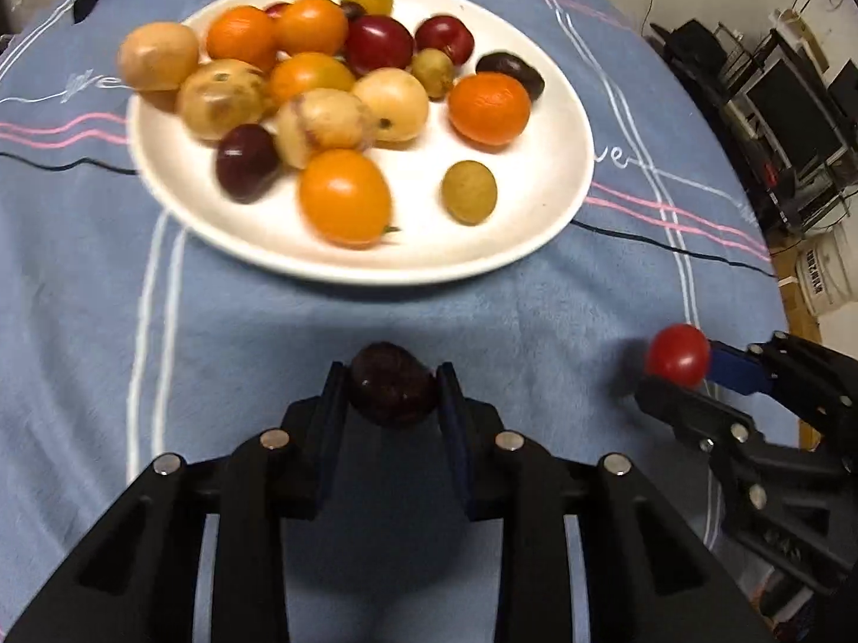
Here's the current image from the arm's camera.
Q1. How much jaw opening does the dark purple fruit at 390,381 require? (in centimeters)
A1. That'd be about 3 cm.

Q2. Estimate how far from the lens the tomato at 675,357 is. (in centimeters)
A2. Depth: 10 cm.

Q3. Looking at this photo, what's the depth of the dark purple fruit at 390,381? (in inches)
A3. I'd say 4 in.

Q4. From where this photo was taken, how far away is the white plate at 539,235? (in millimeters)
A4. The white plate at 539,235 sits about 135 mm away.

